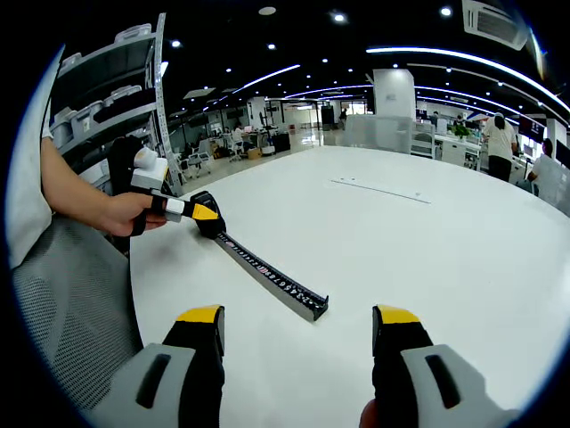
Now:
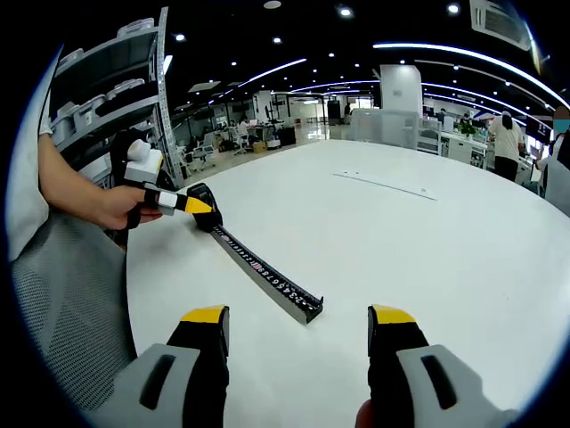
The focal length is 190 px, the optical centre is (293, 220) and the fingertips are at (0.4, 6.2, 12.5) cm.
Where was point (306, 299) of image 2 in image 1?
[312, 299]
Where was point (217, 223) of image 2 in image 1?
[221, 230]
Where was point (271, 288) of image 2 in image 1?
[278, 290]
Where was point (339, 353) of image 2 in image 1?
[343, 352]
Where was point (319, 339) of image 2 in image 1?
[324, 337]
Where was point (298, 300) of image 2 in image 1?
[305, 299]
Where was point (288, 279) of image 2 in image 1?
[294, 281]
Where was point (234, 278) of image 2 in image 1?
[241, 282]
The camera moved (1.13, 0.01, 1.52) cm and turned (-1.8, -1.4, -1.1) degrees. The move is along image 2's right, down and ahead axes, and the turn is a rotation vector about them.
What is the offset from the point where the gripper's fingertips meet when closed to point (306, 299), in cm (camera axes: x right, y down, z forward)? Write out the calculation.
Same point in image 1: (312, 299)
Lens distortion: small
Without the rotation = (312, 299) rotated by (1.8, 1.4, 1.1) degrees = (315, 293)
Disparity in x = 315 - 306 = 9 px, too small to triangulate
Estimated depth ~ 18.3 cm
Right of the camera ~ 1.3 cm
Down from the camera ~ 8.2 cm
Offset = (right, down, depth) - fingertips = (1.3, 8.2, 18.3) - (0.4, 6.2, 12.5) = (0.9, 2.0, 5.8) cm
Would the fingertips close on that exact spot? no
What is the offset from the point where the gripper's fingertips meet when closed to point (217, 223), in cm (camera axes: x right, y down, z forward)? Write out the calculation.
Same point in image 1: (221, 230)
Lens distortion: small
Without the rotation = (221, 230) rotated by (1.8, 1.4, 1.1) degrees = (226, 223)
Disparity in x = 226 - 217 = 9 px, too small to triangulate
Estimated depth ~ 34.1 cm
Right of the camera ~ -14.4 cm
Down from the camera ~ 0.6 cm
Offset = (right, down, depth) - fingertips = (-14.4, 0.6, 34.1) - (0.4, 6.2, 12.5) = (-14.8, -5.6, 21.6) cm
Would the fingertips close on that exact spot? no
